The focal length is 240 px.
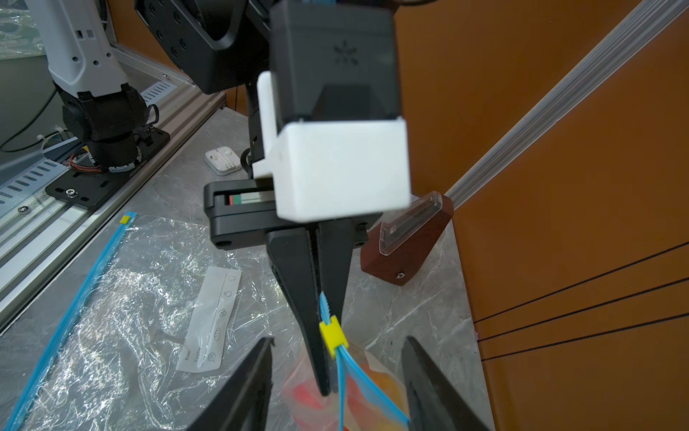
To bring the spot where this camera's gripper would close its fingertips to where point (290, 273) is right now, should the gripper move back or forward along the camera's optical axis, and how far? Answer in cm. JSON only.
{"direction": "forward", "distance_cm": 2.7}

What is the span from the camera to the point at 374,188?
0.064m

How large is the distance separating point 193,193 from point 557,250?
0.688 metres

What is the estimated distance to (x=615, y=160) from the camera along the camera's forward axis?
408mm

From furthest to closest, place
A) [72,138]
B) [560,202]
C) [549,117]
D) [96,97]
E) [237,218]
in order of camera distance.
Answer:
[549,117]
[560,202]
[72,138]
[96,97]
[237,218]

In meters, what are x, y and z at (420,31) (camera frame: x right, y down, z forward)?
(0.172, -0.348, 0.501)

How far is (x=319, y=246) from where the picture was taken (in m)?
0.128

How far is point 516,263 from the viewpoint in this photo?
0.514 metres

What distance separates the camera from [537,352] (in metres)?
0.425

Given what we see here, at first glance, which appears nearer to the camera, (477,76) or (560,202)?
(560,202)

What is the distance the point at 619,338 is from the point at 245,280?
1.824 ft

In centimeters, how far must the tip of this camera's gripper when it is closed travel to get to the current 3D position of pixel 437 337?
47.3

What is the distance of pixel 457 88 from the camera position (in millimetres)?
562

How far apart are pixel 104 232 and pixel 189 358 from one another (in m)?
0.223

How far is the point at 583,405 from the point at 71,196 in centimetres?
80.9

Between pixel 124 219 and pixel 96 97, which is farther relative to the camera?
pixel 124 219

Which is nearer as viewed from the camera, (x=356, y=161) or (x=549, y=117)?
(x=356, y=161)

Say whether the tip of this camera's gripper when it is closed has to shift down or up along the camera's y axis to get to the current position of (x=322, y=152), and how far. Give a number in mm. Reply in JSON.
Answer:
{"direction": "up", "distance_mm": 64}

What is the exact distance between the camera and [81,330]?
0.297 m

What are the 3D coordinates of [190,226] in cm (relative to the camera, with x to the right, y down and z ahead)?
(-25.5, 2.5, 41.8)

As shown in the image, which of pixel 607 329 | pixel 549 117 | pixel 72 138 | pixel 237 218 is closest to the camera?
pixel 237 218

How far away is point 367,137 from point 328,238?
74 mm

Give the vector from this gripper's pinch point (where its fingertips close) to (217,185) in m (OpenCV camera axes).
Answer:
(-0.062, -0.063, 0.028)

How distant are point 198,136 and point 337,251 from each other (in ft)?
1.785

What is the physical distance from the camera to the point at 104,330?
0.998 feet

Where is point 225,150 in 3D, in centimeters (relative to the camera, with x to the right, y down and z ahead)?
(-24.7, -12.4, 53.0)

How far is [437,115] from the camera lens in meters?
0.611
